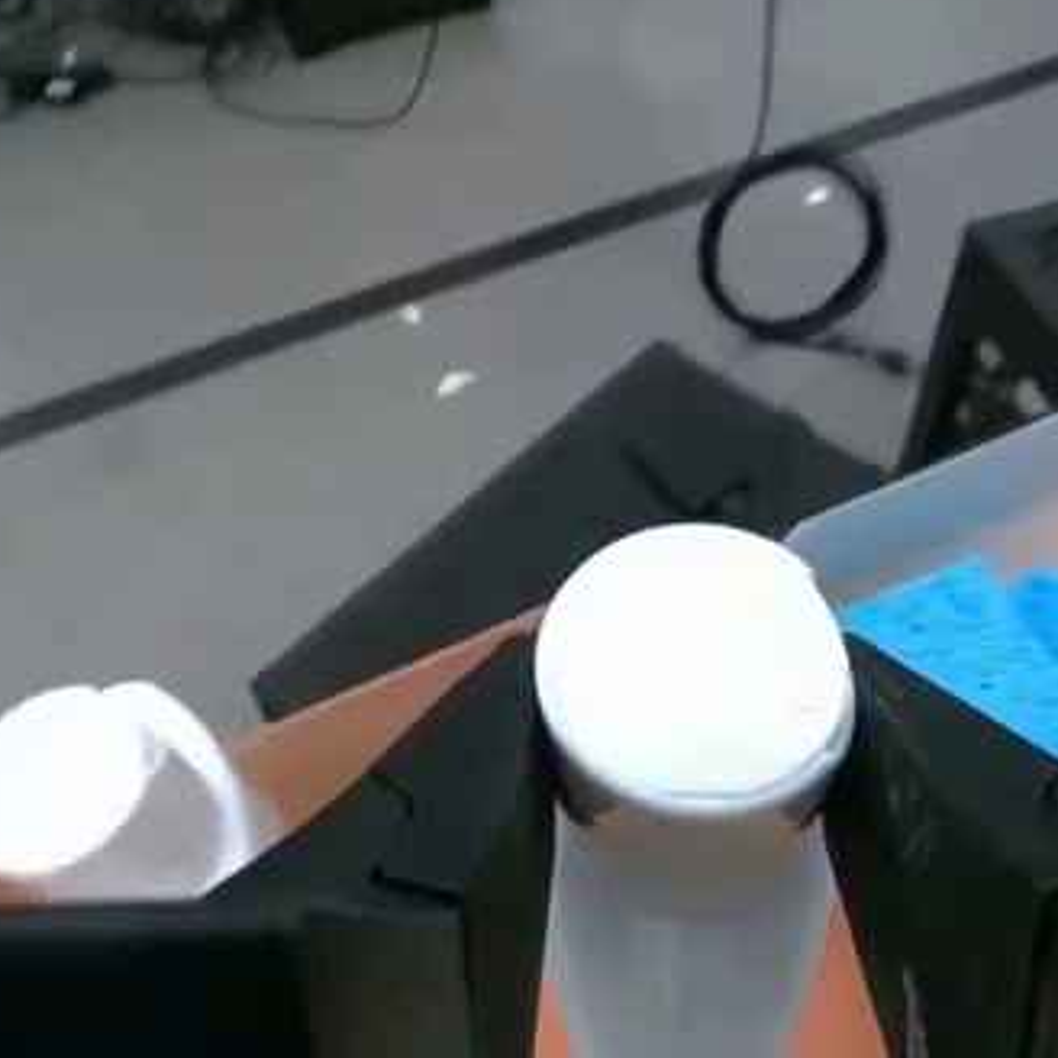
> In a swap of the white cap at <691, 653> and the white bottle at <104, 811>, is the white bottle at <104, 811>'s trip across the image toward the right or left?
right
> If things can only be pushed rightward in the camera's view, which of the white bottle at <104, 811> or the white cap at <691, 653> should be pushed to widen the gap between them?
the white cap
